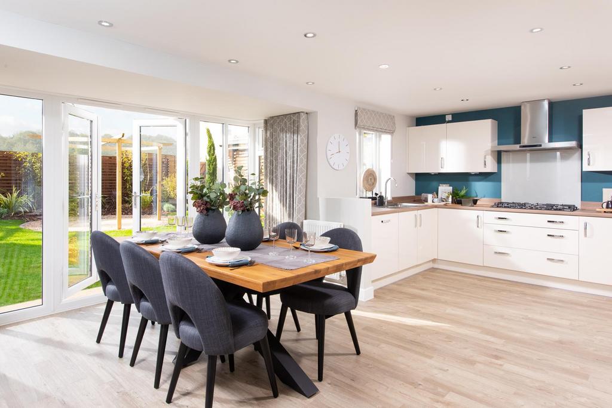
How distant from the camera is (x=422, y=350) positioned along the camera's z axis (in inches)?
114

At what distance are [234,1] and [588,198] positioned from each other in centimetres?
489

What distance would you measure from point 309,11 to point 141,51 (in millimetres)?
1436

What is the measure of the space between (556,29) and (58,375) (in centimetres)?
410

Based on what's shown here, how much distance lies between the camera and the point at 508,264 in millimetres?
4906

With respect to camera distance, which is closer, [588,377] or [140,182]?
[588,377]

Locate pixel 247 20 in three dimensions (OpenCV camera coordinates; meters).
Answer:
(-0.39, -1.22, 2.55)

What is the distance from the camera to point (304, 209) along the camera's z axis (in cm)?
468

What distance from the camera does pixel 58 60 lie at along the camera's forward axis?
8.77 ft

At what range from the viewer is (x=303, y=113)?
15.1 feet

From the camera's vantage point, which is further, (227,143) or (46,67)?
(227,143)

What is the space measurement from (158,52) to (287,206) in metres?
2.29

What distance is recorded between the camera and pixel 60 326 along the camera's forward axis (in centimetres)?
333

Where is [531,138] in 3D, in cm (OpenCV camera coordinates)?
(295, -85, 506)

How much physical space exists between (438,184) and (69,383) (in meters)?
5.47

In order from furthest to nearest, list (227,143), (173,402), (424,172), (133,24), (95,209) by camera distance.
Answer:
1. (424,172)
2. (227,143)
3. (95,209)
4. (133,24)
5. (173,402)

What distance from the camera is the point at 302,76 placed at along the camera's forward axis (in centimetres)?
389

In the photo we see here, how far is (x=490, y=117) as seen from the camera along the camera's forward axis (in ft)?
18.4

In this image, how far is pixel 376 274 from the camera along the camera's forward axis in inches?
176

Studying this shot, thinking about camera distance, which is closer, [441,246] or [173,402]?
[173,402]

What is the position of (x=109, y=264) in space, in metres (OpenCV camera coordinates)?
(-1.38, 0.43, 2.70)

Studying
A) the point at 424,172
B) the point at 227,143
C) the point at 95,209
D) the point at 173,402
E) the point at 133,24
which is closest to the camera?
the point at 173,402

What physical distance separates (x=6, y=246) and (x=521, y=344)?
4529mm
